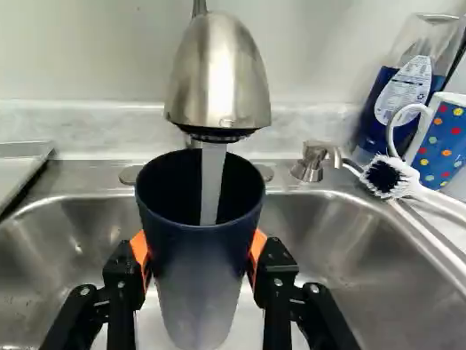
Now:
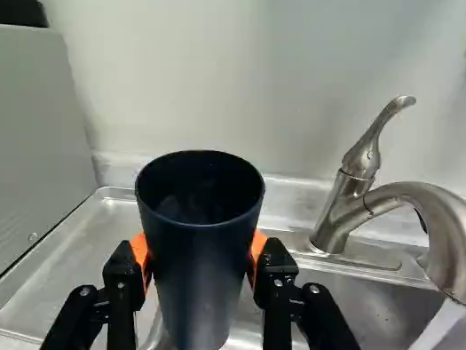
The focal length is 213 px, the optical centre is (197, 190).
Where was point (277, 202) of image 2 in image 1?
[152, 135]
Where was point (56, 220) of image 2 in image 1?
out of view
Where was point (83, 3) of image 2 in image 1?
out of view
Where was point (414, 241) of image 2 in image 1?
[293, 154]
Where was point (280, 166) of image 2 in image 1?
[147, 90]
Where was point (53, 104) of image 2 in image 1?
out of view
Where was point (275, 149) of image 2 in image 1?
[133, 68]
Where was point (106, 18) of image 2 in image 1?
out of view
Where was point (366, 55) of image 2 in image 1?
out of view
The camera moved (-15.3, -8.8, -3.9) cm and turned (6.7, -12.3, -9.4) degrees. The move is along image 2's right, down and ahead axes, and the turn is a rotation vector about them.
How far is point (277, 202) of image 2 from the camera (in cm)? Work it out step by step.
Match in image 1: (152, 135)
Lens distortion: small
With the camera's turn undone = (152, 135) rotated by (-6.7, 12.3, 9.4) degrees = (206, 159)
Disparity in x = 206 - 277 = -71 px
Pixels from centre = 206 - 197 = 9 px
Depth = (focal length × move right - pixels from centre × move ahead) / disparity = (213 × (-15.3) - 9 × (-3.9)) / (-71) = (-3258.9 - (-35.1)) / (-71) = -3223.8 / (-71) = 45.4 cm
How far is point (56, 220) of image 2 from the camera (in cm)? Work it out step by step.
Match in image 1: out of view, so can't triangulate
Estimated depth ≈ 37.8 cm
